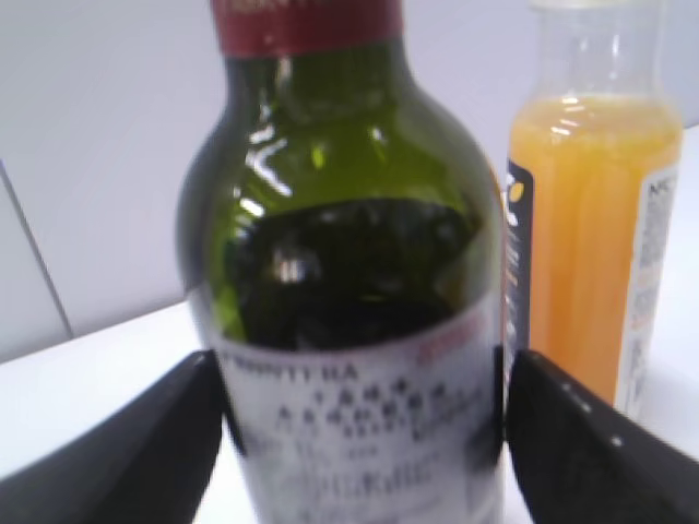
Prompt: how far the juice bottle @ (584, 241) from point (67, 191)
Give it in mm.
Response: Measured in 3D, the distance from the juice bottle @ (584, 241) to point (67, 191) is 271mm.

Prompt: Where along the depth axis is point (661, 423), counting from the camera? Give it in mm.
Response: The distance between the lens and point (661, 423) is 226mm.

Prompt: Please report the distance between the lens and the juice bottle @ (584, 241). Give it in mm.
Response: The z-distance from the camera to the juice bottle @ (584, 241) is 176mm.

